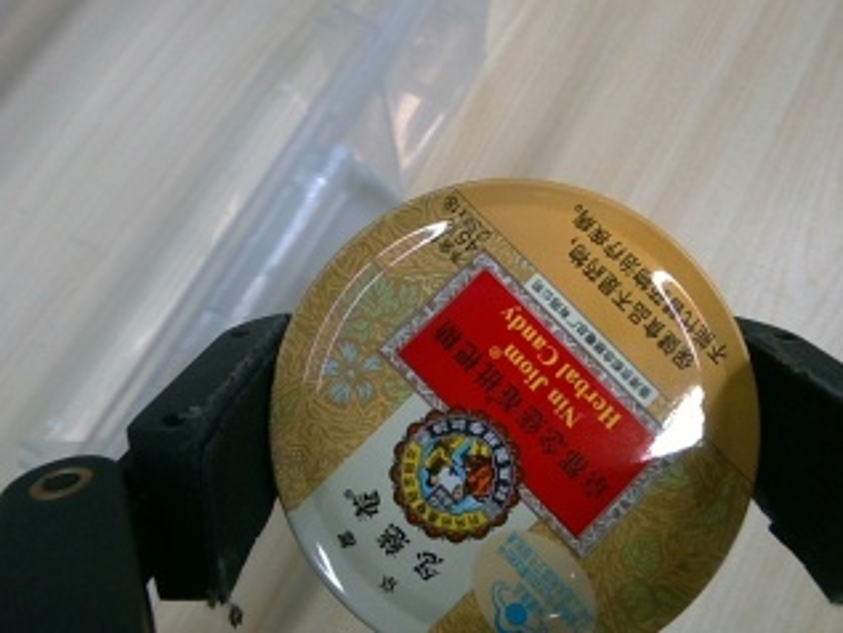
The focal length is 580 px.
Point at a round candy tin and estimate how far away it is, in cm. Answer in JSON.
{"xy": [517, 397], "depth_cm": 7.8}
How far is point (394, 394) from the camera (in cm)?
7.8
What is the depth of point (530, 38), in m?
0.254
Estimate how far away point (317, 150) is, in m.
0.242
